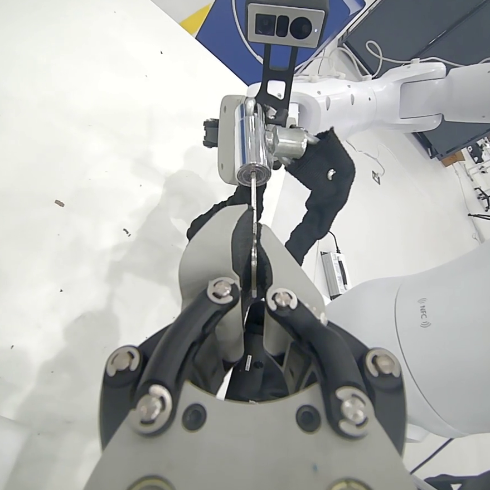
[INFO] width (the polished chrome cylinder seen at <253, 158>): 16 mm
